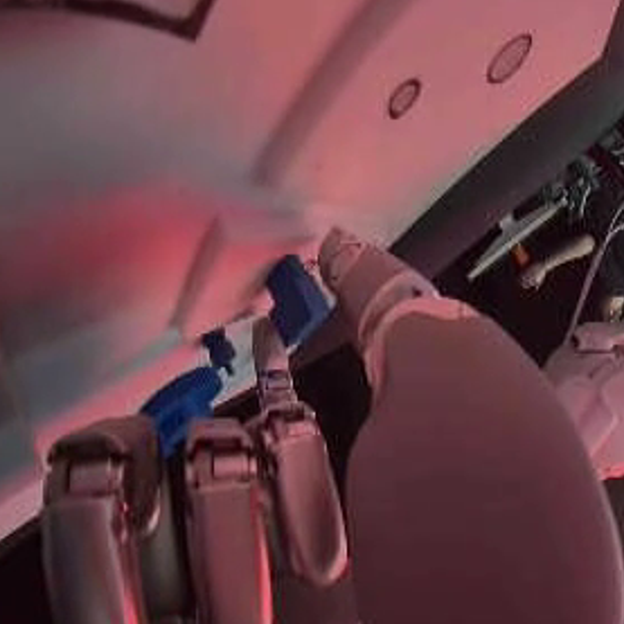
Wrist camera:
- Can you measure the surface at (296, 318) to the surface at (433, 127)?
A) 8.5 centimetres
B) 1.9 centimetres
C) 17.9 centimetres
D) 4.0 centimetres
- A)
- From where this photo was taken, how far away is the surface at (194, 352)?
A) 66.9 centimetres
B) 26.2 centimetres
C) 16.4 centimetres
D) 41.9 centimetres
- C)
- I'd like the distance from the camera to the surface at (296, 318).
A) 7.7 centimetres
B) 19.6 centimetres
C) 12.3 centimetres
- C)
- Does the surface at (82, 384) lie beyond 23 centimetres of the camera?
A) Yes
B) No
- B)
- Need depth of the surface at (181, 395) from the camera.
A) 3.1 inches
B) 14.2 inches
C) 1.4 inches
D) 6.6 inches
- D)
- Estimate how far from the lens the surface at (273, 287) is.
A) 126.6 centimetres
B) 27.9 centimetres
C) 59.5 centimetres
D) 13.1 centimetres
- D)
